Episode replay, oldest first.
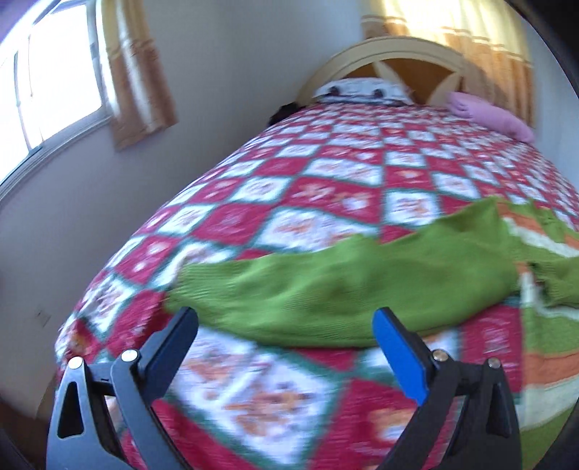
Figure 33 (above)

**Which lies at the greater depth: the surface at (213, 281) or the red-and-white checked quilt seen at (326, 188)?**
The red-and-white checked quilt seen at (326, 188).

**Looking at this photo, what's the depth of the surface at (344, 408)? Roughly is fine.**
12 cm.

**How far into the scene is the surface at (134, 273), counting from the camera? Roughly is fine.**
27 cm.

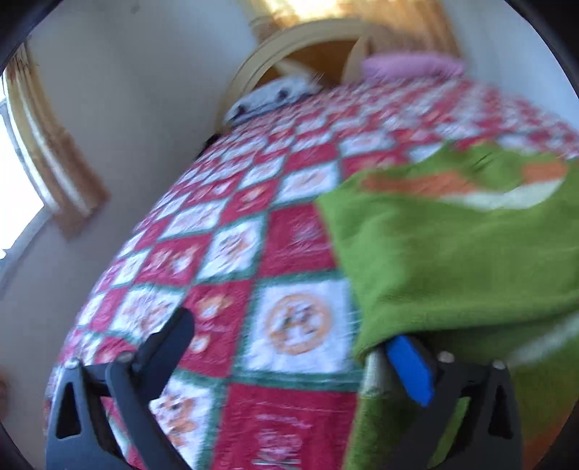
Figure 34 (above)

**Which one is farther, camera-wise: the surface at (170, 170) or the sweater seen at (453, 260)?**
The surface at (170, 170).

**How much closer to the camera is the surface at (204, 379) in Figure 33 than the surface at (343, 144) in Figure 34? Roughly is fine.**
20 cm.

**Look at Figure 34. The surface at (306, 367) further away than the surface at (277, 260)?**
No.

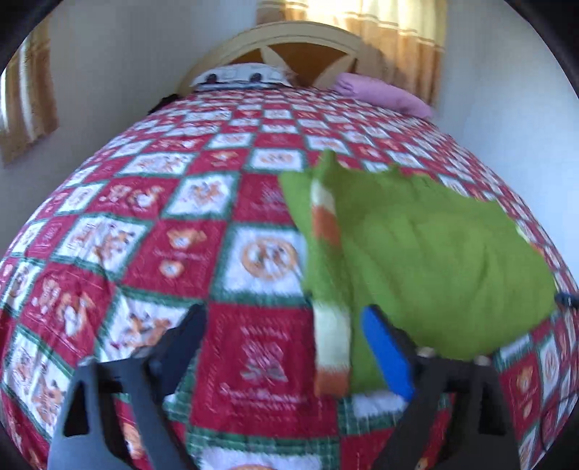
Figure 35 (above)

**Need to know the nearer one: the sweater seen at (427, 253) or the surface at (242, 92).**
The sweater seen at (427, 253).

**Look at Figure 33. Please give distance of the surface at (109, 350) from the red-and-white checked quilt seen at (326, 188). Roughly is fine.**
39 cm.

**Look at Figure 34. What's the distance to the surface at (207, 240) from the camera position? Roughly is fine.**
31 cm.

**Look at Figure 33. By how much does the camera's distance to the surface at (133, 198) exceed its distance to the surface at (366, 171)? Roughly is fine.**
62 cm.

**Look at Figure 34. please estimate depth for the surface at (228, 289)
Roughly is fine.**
22 cm.

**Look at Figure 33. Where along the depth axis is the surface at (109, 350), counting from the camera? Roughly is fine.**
18 cm.

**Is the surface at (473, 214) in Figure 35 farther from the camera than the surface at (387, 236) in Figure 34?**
Yes.

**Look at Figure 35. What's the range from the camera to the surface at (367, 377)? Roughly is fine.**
12 cm.

